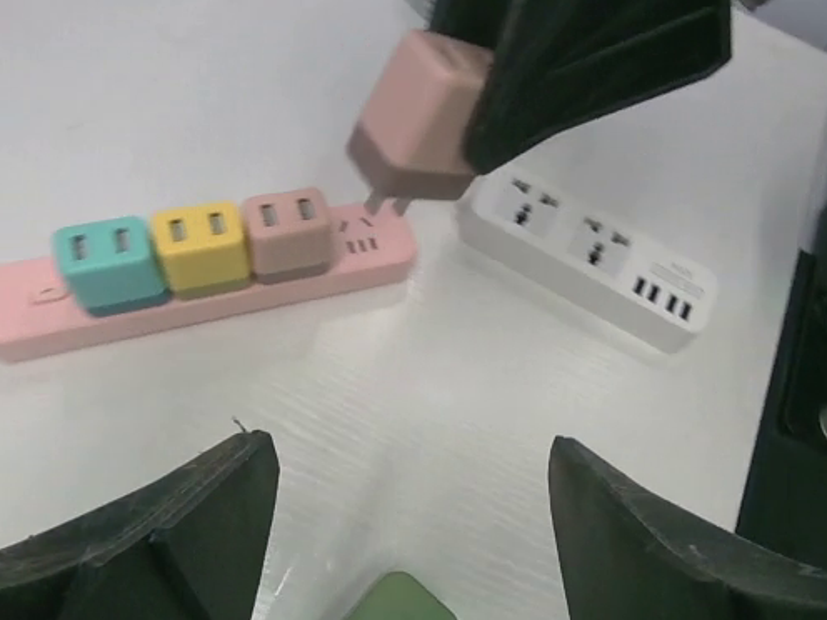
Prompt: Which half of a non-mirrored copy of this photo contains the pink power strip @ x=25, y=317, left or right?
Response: Left

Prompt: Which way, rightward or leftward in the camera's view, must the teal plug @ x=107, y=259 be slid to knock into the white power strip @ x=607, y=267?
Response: Rightward

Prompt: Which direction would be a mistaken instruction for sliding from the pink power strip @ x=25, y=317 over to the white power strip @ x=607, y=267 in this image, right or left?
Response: Left

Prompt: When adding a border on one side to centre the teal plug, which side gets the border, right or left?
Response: Left

